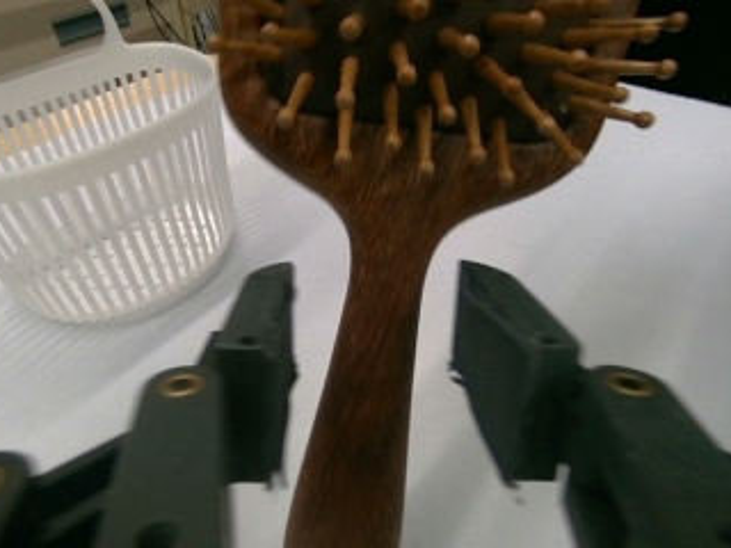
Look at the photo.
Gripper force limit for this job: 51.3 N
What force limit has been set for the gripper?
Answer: The gripper force limit is set to 51.3 N.
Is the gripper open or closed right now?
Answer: It's open.
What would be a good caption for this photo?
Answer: A wooden paddle brush between the jaws of a gripper.
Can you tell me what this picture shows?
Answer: A wooden hairbrush with its handle between two dark gripper jaws, above a white surface with a white slotted plastic basket to the left.
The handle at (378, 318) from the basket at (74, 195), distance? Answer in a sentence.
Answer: The distance from the handle at (378, 318) to the basket at (74, 195) is 15.3 centimeters.
